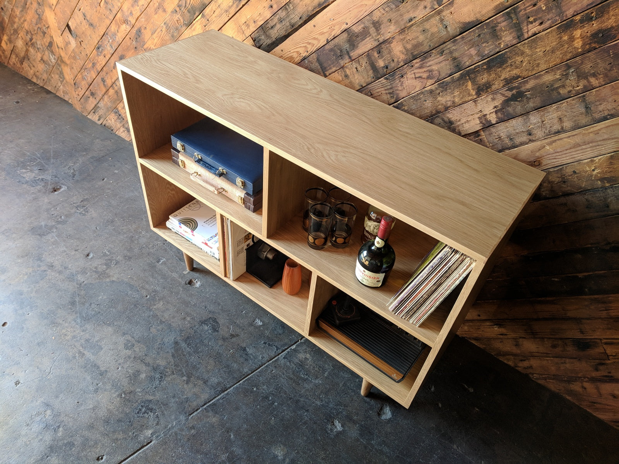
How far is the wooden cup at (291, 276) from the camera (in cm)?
171.4
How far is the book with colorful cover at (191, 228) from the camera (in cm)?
192.2
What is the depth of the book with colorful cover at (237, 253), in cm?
174.1
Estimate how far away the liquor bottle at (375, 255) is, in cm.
130.5
